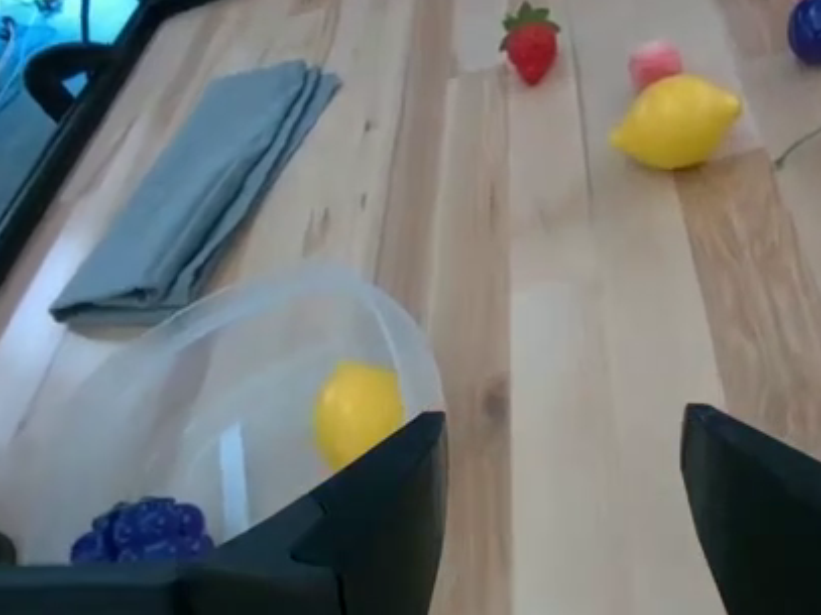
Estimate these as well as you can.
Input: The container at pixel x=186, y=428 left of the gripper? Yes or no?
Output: yes
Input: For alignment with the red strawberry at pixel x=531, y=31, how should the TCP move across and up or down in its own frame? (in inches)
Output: The gripper should go 0.3 in right and 3.5 in up.
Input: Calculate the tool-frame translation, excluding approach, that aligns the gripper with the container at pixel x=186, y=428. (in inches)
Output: To center the container at pixel x=186, y=428 on the tool axis, the gripper moves 6.9 in left and 4.4 in down.
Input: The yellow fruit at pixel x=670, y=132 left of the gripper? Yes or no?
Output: no
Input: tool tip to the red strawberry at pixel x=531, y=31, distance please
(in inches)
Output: My estimate: 14.1 in.
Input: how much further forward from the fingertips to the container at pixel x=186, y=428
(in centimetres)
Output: Approx. 20.4 cm.
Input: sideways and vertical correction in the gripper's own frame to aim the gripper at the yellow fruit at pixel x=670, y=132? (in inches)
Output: To line the gripper up with the yellow fruit at pixel x=670, y=132 in its own frame, it should move 2.8 in right and 1.4 in up.
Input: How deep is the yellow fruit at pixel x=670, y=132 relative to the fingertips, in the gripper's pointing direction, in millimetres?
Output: Roughly 230 mm ahead of the tips.
